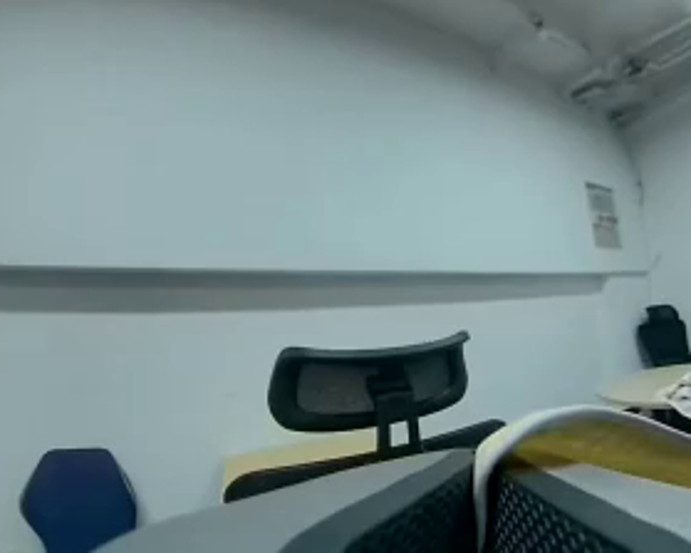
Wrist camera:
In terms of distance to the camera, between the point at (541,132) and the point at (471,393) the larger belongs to the point at (541,132).
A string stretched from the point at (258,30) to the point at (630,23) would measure 2.7 m.
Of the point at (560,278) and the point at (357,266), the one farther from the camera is the point at (560,278).
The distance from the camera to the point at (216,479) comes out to 1.6 m.
